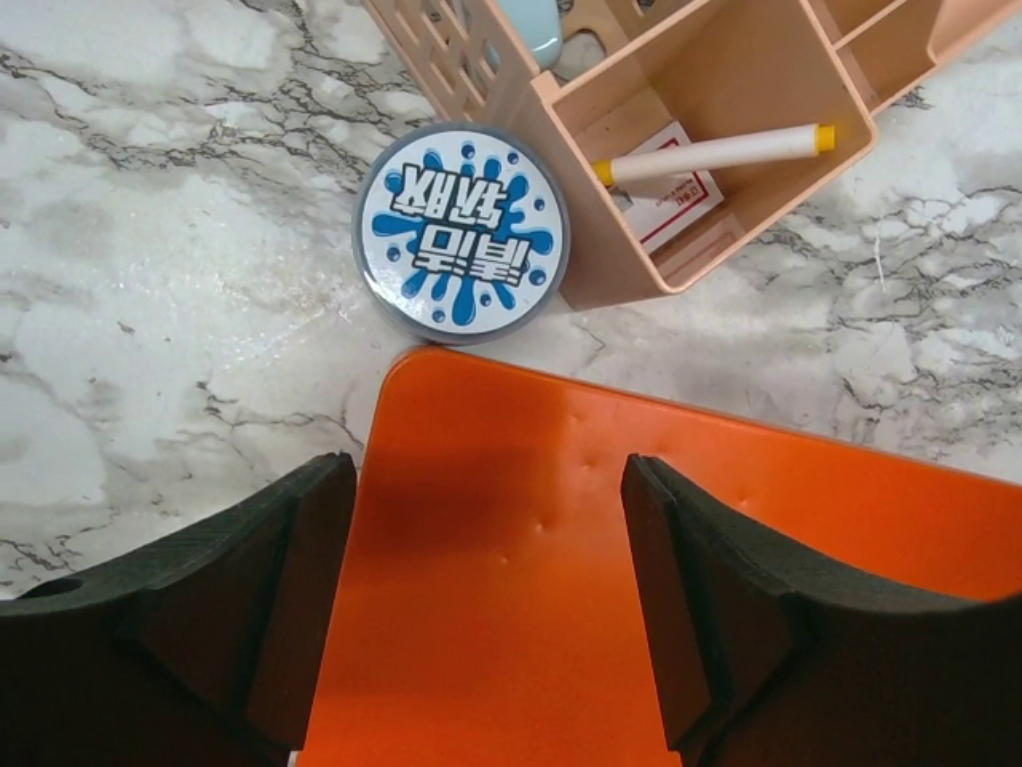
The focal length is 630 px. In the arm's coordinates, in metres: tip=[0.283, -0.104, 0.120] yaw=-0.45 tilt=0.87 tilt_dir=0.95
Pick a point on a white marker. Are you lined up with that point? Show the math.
White marker: at (713, 152)
Spot straight below the gripper: (469, 453)
Gap right in the picture ≈ 0.083 m
Gap up in the picture ≈ 0.097 m
Picture right, in the arm's axes = (cos(yaw), sin(yaw)) = (cos(-0.45), sin(-0.45)) = (0.900, -0.435)
Picture up, in the arm's axes = (-sin(yaw), cos(yaw)) = (0.435, 0.900)
Move = gap right * picture right + gap up * picture up = 0.083 * (0.900, -0.435) + 0.097 * (0.435, 0.900) = (0.117, 0.051) m
New position = tip + move = (0.283, -0.104) + (0.117, 0.051) = (0.400, -0.053) m
Length of the move = sqrt(0.117^2 + 0.051^2) = 0.128 m
Lined up (within 0.02 m)? 0.128 >= 0.02, so no
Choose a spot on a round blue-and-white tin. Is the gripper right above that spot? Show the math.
Round blue-and-white tin: at (459, 232)
Spot straight below the gripper: (469, 453)
Gap right in the picture ≈ -0.002 m
Gap up in the picture ≈ 0.064 m
Picture right, in the arm's axes = (cos(yaw), sin(yaw)) = (cos(-0.45), sin(-0.45)) = (0.900, -0.435)
Picture up, in the arm's axes = (-sin(yaw), cos(yaw)) = (0.435, 0.900)
Move = gap right * picture right + gap up * picture up = -0.002 * (0.900, -0.435) + 0.064 * (0.435, 0.900) = (0.026, 0.058) m
New position = tip + move = (0.283, -0.104) + (0.026, 0.058) = (0.309, -0.046) m
Length of the move = sqrt(0.026^2 + 0.058^2) = 0.064 m
Lined up (within 0.02 m)? 0.064 >= 0.02, so no
